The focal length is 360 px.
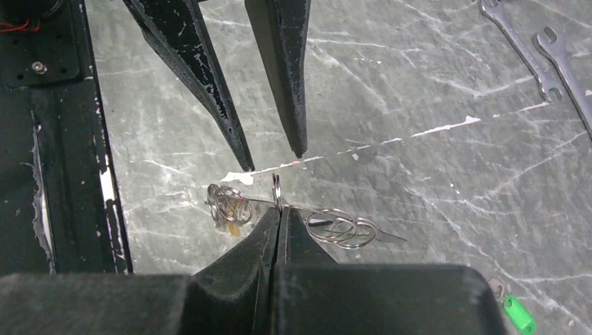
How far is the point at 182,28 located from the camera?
0.110m

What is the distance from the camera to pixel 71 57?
1.217 feet

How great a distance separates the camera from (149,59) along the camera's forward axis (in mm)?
394

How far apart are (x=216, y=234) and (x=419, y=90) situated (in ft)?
0.975

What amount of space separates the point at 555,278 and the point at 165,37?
0.491m

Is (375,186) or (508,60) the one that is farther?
(508,60)

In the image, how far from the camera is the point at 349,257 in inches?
14.88

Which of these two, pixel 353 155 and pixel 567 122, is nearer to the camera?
pixel 353 155

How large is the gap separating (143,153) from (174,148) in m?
0.032

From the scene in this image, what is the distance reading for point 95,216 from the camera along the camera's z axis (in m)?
0.346

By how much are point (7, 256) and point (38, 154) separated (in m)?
0.098

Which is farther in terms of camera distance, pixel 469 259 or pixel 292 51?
pixel 469 259

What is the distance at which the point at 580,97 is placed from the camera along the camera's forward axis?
47.6 centimetres

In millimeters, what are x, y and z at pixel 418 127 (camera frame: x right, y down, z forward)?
(148, -48, 428)

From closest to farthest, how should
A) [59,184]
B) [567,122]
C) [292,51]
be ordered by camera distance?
[292,51], [59,184], [567,122]

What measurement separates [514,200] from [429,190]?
0.368 ft

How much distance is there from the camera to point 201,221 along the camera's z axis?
362 mm

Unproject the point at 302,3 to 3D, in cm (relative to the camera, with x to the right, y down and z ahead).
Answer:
(0.2, -5.5, 11.9)

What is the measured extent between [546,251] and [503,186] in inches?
3.57

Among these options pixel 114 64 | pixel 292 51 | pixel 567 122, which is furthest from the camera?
pixel 567 122

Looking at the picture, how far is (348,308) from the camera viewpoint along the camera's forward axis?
0.031m

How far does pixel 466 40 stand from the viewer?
1.544ft

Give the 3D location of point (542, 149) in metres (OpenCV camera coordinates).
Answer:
(0.317, -0.024, 0.450)
